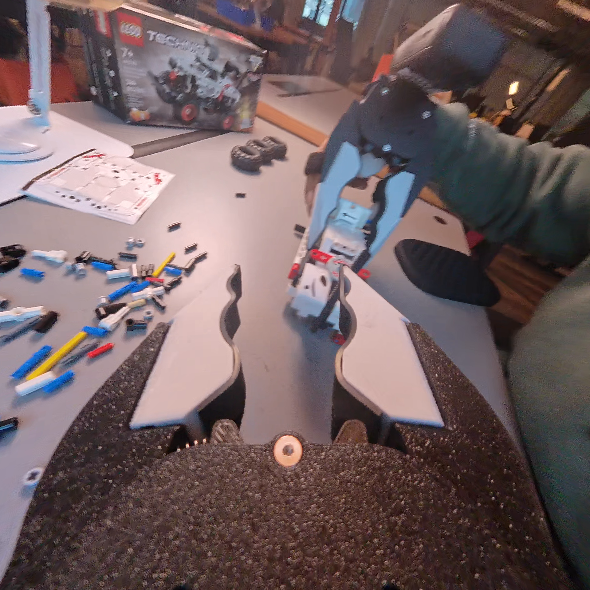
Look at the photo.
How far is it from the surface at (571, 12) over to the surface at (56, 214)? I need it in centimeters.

approx 686.3 centimeters

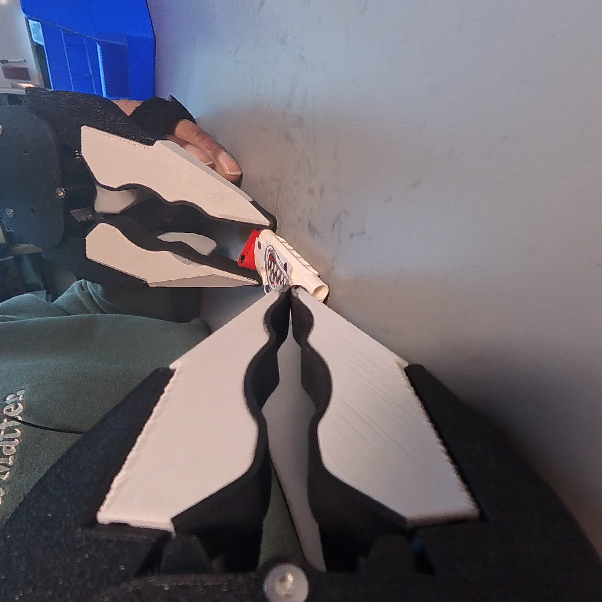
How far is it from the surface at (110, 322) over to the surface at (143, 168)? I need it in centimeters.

approx 22.6 centimeters

